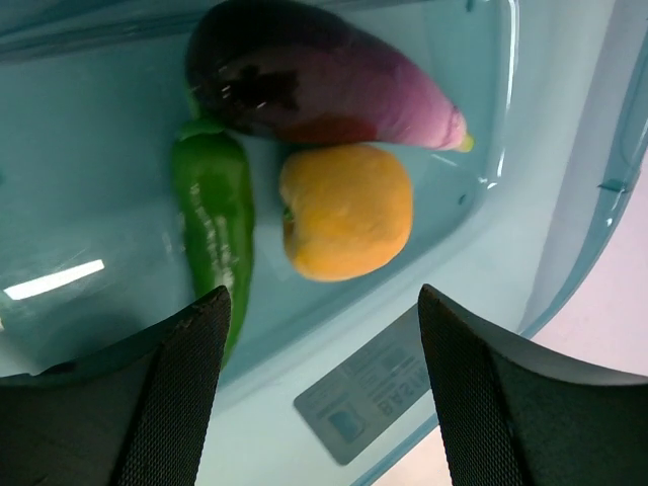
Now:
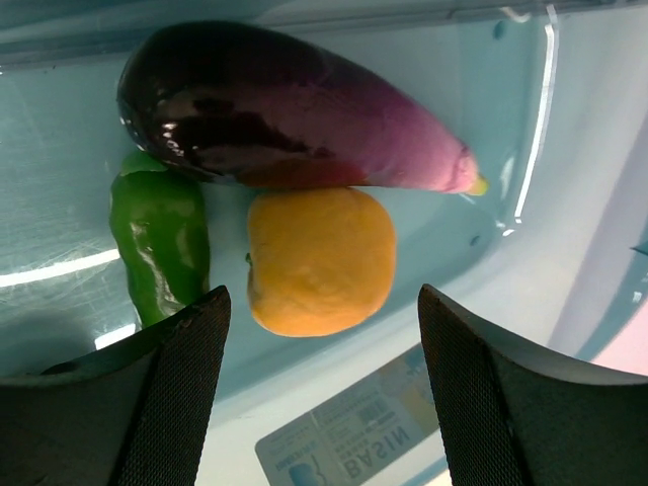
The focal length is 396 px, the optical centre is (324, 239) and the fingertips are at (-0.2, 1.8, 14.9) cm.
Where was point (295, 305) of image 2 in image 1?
[337, 245]
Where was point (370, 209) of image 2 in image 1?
[388, 158]
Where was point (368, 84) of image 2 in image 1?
[382, 49]
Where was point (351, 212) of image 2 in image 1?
[375, 159]
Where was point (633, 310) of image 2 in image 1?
[607, 235]
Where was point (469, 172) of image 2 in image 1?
[460, 127]
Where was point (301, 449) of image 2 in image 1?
[336, 399]
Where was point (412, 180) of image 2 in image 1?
[417, 135]
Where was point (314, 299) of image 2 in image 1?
[353, 238]
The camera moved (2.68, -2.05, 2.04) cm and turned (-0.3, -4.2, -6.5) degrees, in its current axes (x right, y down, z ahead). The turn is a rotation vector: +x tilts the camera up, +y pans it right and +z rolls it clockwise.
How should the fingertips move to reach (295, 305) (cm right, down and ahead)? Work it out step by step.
Same point in image 1: (337, 245)
Lens distortion: small
With the camera's turn undone = (337, 245) rotated by (0.3, 4.2, 6.5) degrees = (365, 246)
Shift in x = 365 - 295 = 70 px
Pixels from centre = 365 - 324 = 41 px
Depth = (focal length · move right - pixels from centre · move ahead) / shift = (396 · 2.68 - 41 · 2.04) / 70 = (1061.28 - 83.64) / 70 = 977.64 / 70 = 14.0 cm
Right of the camera = (x - centre x) · depth / focal length = (295 - 324) · 14.0 / 396 = -1.0 cm
Down from the camera = (y - centre y) · depth / focal length = (305 - 239) · 14.0 / 396 = 2.3 cm
Offset = (right, down, depth) - fingertips = (-1.0, 2.3, 14.0) - (-0.2, 1.8, 14.9) = (-0.8, 0.5, -0.9) cm
If I closed now, would that point be between the fingertips? yes
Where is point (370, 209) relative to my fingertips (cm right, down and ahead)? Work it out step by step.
Same point in image 1: (388, 158)
Lens distortion: small
With the camera's turn undone = (388, 158) rotated by (0.3, 4.2, 6.5) degrees = (427, 164)
Shift in x = 427 - 370 = 57 px
Pixels from centre = 427 - 324 = 103 px
Depth = (focal length · move right - pixels from centre · move ahead) / shift = (396 · 2.68 - 103 · 2.04) / 57 = (1061.28 - 210.12) / 57 = 851.16 / 57 = 14.9 cm
Right of the camera = (x - centre x) · depth / focal length = (370 - 324) · 14.9 / 396 = 1.7 cm
Down from the camera = (y - centre y) · depth / focal length = (209 - 239) · 14.9 / 396 = -1.1 cm
Offset = (right, down, depth) - fingertips = (1.7, -1.1, 14.9) - (-0.2, 1.8, 14.9) = (1.9, -2.9, 0.0) cm
If I closed now, would that point be between the fingertips? no
